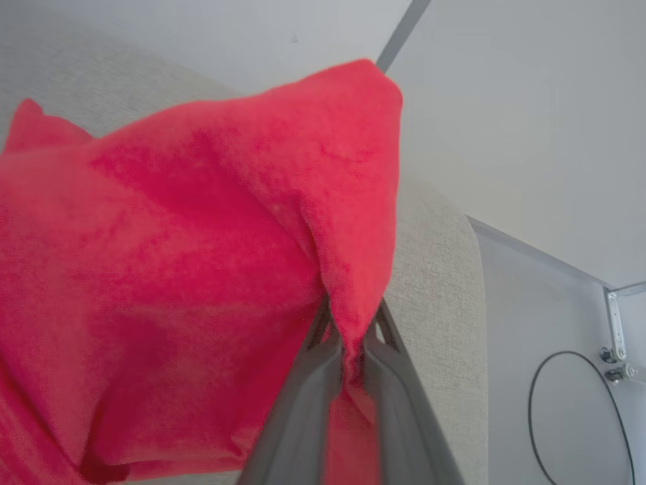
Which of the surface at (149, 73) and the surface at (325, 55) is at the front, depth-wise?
The surface at (149, 73)
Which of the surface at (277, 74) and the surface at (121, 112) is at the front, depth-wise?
The surface at (121, 112)
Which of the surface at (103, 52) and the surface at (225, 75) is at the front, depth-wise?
The surface at (103, 52)
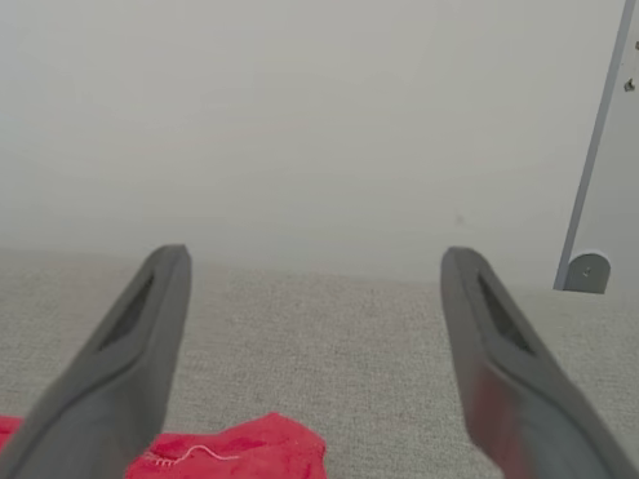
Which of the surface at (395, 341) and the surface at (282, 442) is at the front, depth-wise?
The surface at (282, 442)
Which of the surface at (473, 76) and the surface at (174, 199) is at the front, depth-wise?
The surface at (473, 76)
